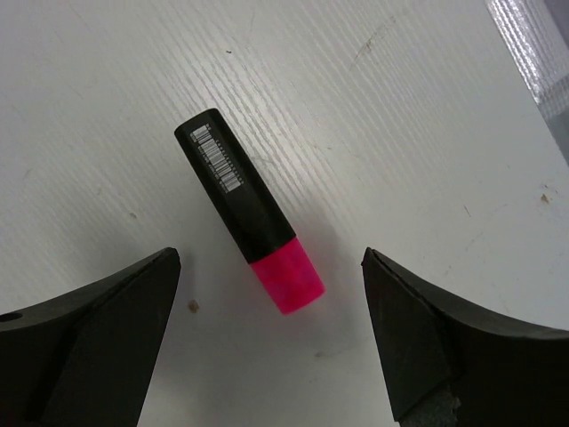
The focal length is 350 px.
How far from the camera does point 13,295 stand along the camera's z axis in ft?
0.554

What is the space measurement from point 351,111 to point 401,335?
11.7 cm

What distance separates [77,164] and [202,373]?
0.123m

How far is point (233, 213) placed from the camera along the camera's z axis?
164 mm

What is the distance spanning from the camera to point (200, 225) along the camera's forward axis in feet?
0.578

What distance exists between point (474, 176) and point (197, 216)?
0.495ft

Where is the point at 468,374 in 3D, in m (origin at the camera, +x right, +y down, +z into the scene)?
(0.035, 0.030, 0.066)

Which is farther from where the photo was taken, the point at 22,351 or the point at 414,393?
the point at 414,393

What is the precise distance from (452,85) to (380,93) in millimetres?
40

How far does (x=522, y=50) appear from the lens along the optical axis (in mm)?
190

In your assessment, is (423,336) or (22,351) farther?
(423,336)

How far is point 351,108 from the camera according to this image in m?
0.179

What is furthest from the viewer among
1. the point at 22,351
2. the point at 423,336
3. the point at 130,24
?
the point at 130,24

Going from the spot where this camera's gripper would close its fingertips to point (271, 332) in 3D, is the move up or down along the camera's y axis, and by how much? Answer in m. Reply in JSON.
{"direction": "down", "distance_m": 0.044}

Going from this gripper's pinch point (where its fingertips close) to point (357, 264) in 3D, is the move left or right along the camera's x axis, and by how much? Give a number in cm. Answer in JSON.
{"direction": "right", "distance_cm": 4.6}

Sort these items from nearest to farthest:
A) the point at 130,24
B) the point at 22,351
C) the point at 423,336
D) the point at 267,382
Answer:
the point at 22,351 → the point at 423,336 → the point at 130,24 → the point at 267,382

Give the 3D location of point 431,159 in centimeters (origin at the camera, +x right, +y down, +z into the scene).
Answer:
(7.9, -3.2, 18.7)

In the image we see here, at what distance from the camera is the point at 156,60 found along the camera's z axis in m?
0.165

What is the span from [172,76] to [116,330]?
0.122 m

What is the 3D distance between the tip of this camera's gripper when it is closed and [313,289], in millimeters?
36

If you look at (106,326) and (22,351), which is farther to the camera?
(106,326)

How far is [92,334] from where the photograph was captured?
0.277 feet

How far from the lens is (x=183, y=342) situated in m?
0.181

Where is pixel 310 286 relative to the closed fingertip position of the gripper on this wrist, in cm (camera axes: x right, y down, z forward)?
(1.9, 1.7, 2.3)

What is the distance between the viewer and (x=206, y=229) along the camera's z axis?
0.580ft

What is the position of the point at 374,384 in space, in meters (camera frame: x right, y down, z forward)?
(0.051, 0.095, 0.197)

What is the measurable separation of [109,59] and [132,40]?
0.014 metres
